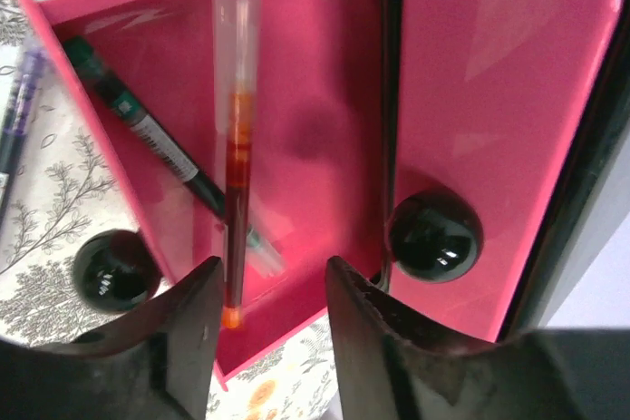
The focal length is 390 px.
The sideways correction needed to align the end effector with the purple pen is 3.9 inches to the left.
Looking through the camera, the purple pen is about 6.3 inches away.
